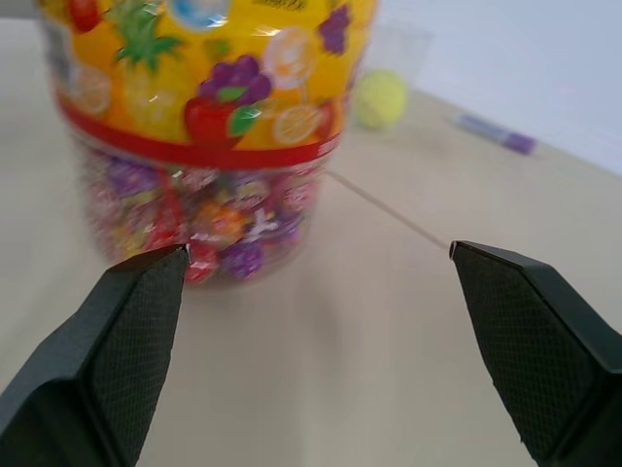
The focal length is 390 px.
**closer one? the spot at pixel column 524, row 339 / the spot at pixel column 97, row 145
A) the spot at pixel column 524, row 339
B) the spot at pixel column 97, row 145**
A)

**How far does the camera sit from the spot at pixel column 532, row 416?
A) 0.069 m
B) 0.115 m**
A)

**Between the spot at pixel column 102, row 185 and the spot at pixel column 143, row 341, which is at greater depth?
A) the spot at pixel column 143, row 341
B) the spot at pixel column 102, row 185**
B)

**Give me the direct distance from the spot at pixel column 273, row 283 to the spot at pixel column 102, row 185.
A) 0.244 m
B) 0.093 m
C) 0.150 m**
B)

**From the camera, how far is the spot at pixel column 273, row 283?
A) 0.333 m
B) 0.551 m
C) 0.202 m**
C)

